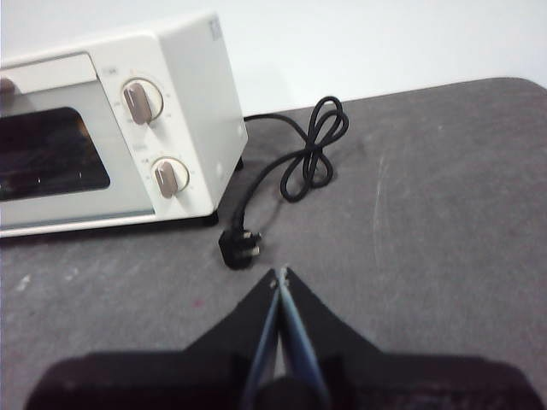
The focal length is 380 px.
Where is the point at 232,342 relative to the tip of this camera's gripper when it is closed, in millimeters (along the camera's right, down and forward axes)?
(-10, 4, -52)

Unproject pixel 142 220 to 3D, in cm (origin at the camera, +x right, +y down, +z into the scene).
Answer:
(-14.7, 1.8, 41.0)

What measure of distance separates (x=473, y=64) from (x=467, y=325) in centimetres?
57.9

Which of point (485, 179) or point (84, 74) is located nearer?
point (84, 74)

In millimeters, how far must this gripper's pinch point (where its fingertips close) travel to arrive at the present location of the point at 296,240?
247

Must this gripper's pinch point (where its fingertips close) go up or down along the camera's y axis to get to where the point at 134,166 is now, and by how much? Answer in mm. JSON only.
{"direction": "up", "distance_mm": 62}

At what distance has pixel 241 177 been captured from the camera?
532 mm

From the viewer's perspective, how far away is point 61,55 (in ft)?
1.053

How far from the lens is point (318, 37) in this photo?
0.685 m

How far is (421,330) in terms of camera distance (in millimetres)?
264

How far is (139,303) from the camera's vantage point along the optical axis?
0.340 m

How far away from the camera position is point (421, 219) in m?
0.372

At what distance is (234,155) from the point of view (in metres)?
0.488

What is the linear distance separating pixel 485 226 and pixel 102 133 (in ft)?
1.185

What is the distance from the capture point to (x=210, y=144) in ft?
1.322

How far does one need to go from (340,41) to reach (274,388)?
0.686 metres

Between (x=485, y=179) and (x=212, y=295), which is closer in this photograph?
(x=212, y=295)

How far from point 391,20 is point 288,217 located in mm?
445

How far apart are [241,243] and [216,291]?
0.153ft

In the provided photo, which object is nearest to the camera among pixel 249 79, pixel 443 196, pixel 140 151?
pixel 140 151

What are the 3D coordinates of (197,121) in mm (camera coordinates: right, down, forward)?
(-81, -80, 374)

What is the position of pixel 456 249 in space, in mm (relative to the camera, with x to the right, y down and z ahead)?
(148, 39, 326)

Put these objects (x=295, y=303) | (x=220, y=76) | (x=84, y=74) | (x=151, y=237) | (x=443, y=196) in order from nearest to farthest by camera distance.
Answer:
(x=295, y=303) → (x=84, y=74) → (x=443, y=196) → (x=151, y=237) → (x=220, y=76)

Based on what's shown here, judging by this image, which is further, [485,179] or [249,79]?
[249,79]

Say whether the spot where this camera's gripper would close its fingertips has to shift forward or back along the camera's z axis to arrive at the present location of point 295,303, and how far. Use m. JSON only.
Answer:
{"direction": "back", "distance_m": 0.032}

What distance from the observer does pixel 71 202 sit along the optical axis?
1.354 feet

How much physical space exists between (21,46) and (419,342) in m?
0.844
